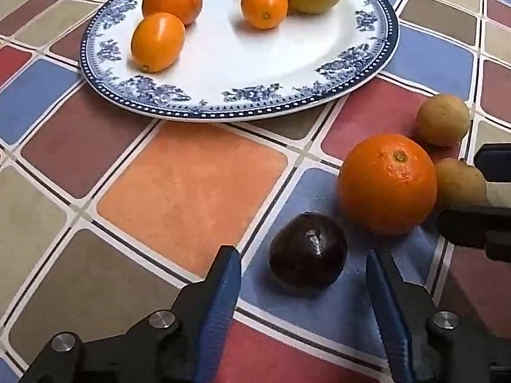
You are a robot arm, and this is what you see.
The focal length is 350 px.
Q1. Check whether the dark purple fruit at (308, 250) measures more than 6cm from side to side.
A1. No.

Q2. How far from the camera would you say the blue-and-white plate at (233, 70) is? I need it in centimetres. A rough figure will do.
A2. About 19cm from the camera.

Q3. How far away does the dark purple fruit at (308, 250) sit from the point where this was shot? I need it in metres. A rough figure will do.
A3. The dark purple fruit at (308, 250) sits about 0.11m away.

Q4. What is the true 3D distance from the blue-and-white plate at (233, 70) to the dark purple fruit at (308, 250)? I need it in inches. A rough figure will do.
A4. Looks like 5in.

